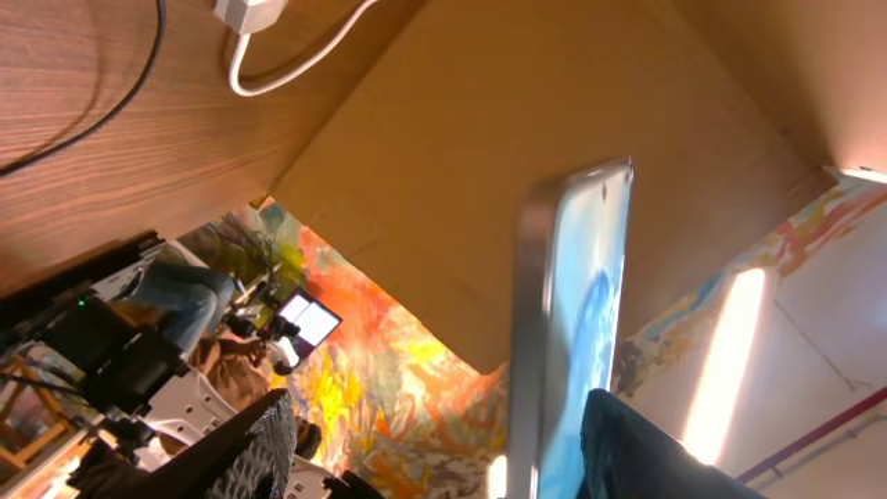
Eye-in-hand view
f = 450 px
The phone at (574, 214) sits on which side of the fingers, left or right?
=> Right
